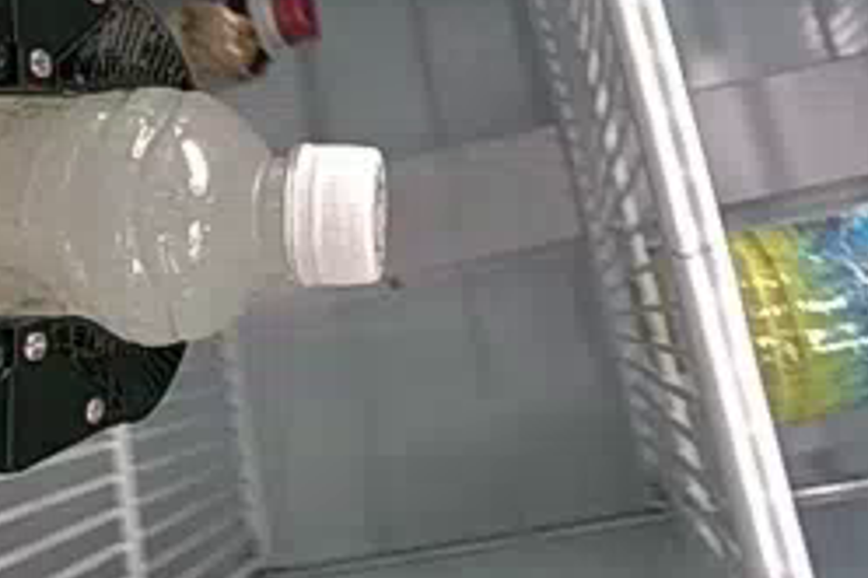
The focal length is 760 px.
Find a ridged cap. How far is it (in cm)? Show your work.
Pixel: (337, 215)
Opposite edges: (334, 145), (334, 285)
Size in the image = 285 - 145 = 140 px
Actual size: about 2.9 cm
Distance from the camera = focal length * actual size / size in the image = 760 * 2.9 / 140 = 15.7 cm
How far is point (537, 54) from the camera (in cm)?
59.2
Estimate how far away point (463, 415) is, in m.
0.561
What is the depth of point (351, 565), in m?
0.506
